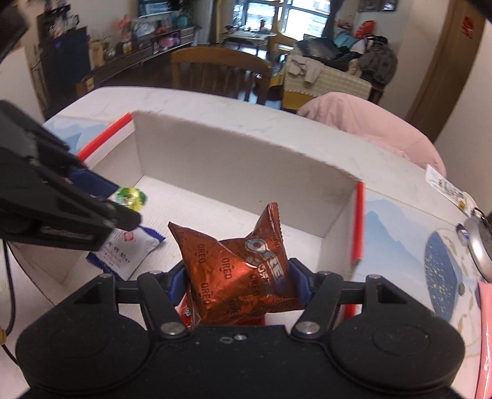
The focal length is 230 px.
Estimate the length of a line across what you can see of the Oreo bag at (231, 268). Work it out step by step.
Actual size ≈ 5.4 cm
Endpoints: (188, 279), (287, 255)
Size in the image = √((287 - 188)² + (279 - 255)²) = 102 px
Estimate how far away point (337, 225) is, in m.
0.24
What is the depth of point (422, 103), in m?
1.36
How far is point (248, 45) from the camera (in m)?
3.12
